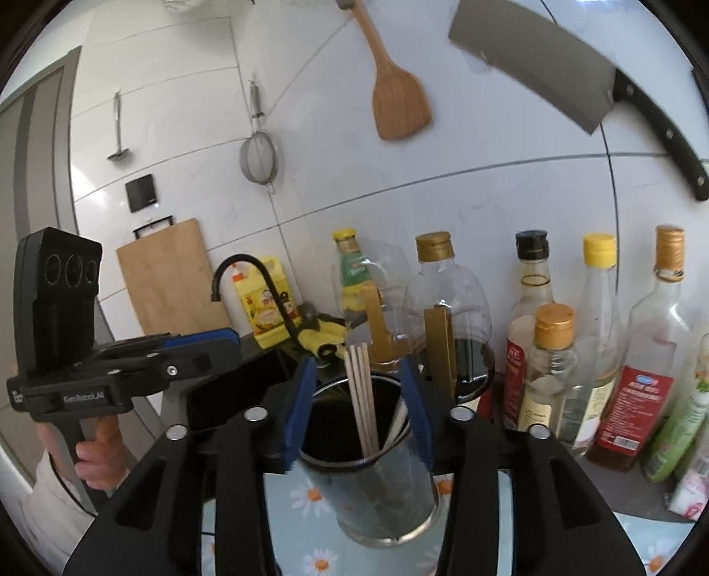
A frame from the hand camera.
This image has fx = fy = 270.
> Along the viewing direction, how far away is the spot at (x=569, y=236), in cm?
About 20.0 cm from the camera.
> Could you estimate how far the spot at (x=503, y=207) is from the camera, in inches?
Estimated at 9.9 in.
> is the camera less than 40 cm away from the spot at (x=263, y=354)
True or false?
False
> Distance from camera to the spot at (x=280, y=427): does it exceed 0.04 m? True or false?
True
